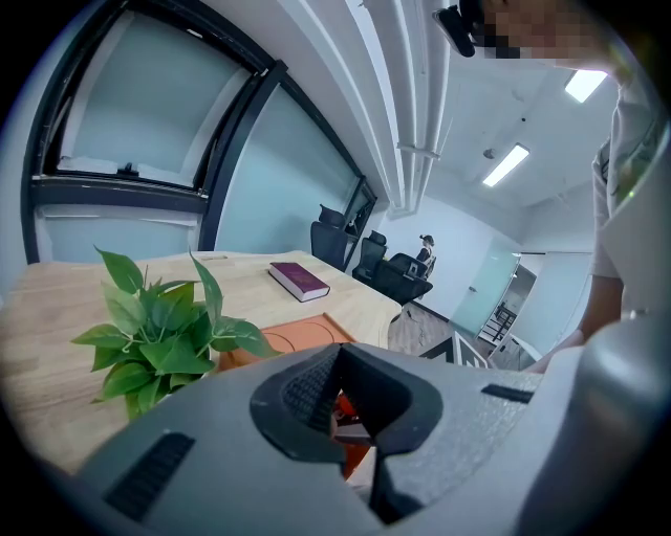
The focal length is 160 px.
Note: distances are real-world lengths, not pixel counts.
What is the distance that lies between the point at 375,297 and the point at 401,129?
4.576 ft

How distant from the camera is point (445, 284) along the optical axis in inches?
128.73

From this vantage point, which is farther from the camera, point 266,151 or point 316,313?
point 266,151

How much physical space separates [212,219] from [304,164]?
870 millimetres

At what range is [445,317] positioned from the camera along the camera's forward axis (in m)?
3.296

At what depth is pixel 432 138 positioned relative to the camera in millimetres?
967

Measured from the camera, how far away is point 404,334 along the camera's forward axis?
2.167m

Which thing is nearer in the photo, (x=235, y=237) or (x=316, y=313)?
(x=316, y=313)

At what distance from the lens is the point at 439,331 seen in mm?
2726

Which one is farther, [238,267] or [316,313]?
[238,267]

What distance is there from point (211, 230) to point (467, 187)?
15.065 feet

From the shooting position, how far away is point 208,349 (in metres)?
0.156

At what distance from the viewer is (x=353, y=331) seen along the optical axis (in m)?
0.500

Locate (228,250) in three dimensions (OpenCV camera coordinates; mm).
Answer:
(-761, -114, 977)

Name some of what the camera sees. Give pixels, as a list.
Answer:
- ceiling strip light [506,165]

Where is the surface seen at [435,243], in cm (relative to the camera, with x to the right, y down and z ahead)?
(226.9, -54.7, 330.1)

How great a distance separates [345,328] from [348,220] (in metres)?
2.245

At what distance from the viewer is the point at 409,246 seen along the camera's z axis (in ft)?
11.604
